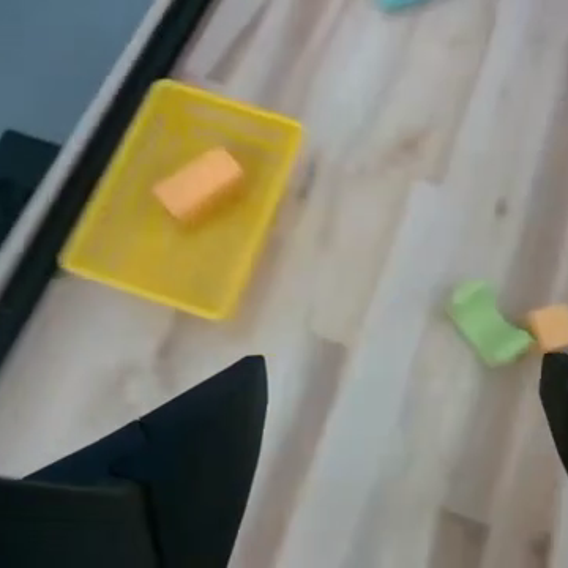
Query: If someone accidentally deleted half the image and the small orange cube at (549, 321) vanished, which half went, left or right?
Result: right
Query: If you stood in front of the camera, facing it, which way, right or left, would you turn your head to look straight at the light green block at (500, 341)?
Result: left
